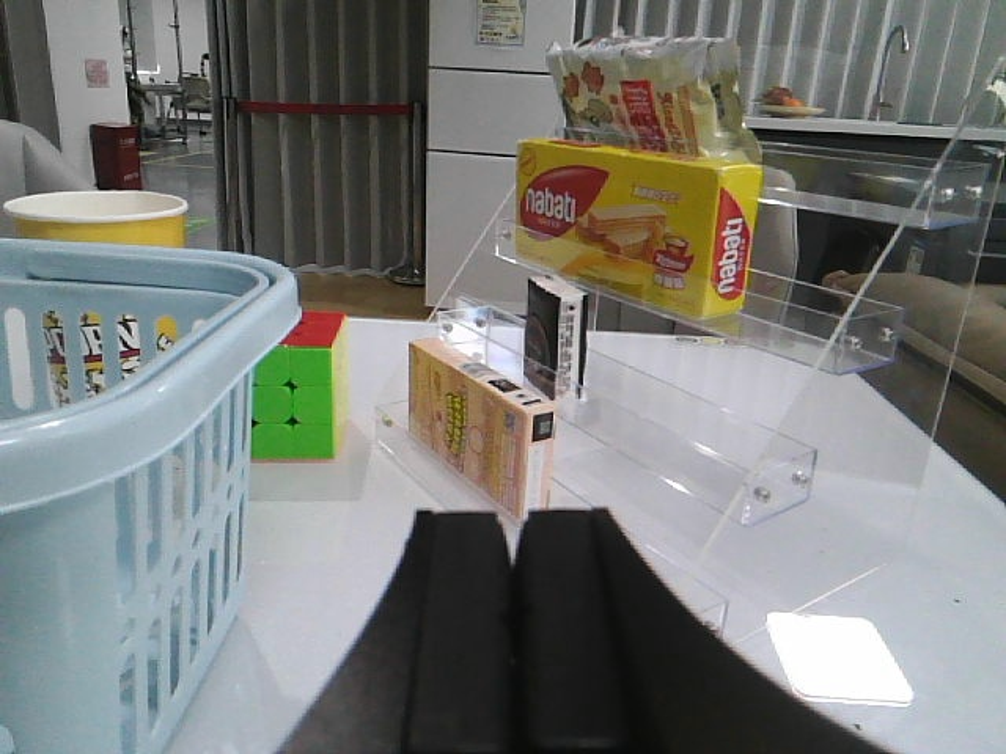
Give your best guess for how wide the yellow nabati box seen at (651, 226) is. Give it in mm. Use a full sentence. A grasp on the yellow nabati box seen at (651, 226) requires a jaw opening of about 91 mm.
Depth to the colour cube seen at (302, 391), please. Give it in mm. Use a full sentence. The estimated depth of the colour cube seen at (302, 391) from the camera is 561 mm.
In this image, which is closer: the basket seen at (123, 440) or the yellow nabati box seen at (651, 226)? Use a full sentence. Out of the basket seen at (123, 440) and the yellow nabati box seen at (651, 226), closest to the camera is the basket.
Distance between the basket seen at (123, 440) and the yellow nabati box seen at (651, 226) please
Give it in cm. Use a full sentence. The basket seen at (123, 440) and the yellow nabati box seen at (651, 226) are 35.0 cm apart.
